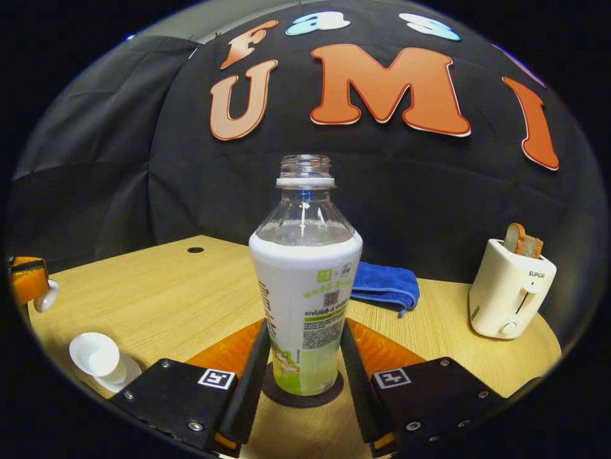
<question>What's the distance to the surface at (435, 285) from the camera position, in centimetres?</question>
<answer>36.6</answer>
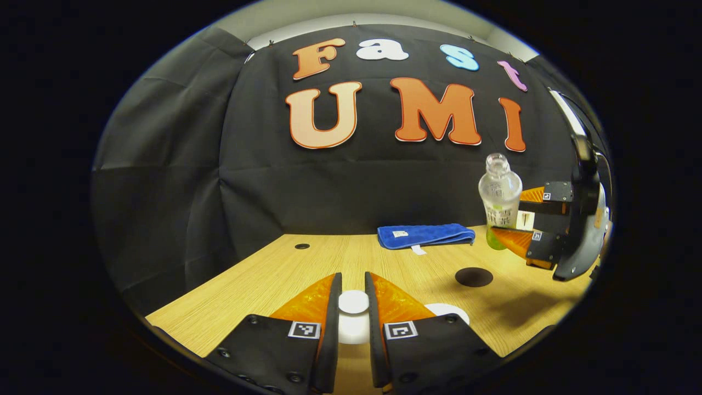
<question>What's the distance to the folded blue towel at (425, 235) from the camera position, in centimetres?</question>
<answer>58.7</answer>
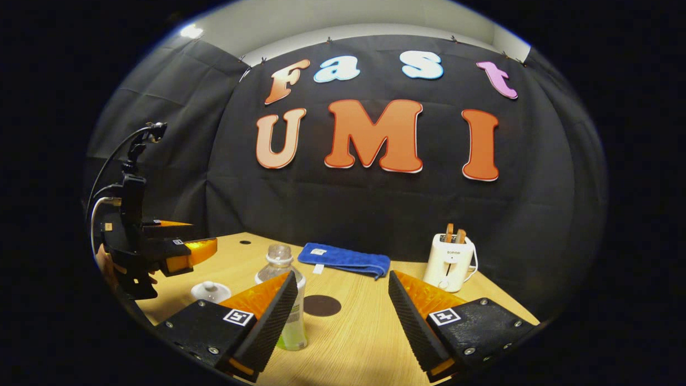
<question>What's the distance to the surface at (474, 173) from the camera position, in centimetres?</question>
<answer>44.3</answer>
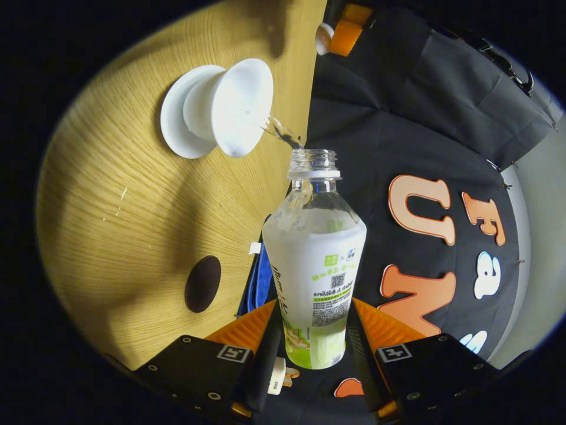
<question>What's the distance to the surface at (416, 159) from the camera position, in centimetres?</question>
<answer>58.1</answer>
